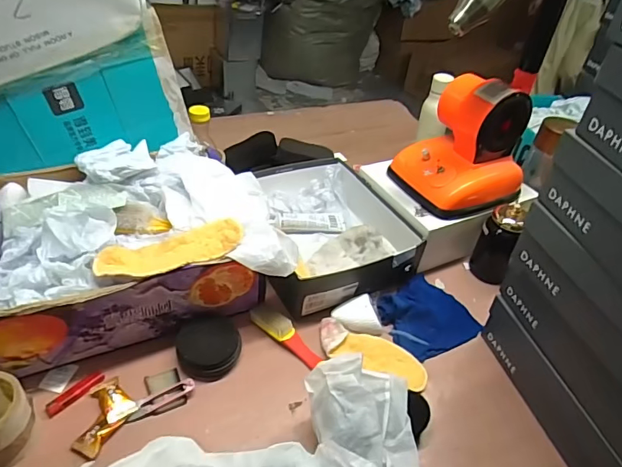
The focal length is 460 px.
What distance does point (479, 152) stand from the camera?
0.831 m

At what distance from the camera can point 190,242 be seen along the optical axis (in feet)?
2.185

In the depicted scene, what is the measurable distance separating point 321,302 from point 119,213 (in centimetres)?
34.4

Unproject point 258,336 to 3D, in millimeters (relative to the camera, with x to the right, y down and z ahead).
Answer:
(-82, 161, 723)

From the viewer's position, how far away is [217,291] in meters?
0.706

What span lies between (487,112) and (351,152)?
469 millimetres

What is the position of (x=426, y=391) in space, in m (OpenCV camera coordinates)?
(0.175, 0.238, 0.698)

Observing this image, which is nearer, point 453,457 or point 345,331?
point 453,457

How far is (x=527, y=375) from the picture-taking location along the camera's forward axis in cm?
67.7

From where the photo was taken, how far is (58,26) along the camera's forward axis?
0.659 metres

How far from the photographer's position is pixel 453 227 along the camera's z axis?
2.783 feet

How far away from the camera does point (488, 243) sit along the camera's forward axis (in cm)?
86.3

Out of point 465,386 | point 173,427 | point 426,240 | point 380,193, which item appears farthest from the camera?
point 380,193

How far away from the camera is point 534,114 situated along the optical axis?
1.193m

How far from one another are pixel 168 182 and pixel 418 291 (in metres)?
0.464

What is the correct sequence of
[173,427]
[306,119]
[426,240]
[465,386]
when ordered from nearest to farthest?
[173,427]
[465,386]
[426,240]
[306,119]

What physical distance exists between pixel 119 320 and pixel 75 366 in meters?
0.101

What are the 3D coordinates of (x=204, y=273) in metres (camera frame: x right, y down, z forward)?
(-0.154, 0.058, 0.666)

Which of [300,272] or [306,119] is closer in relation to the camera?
[300,272]

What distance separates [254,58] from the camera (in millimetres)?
2782

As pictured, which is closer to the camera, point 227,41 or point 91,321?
point 91,321

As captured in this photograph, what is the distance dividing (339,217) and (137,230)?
0.414m

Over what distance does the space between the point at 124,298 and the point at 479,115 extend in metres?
0.634
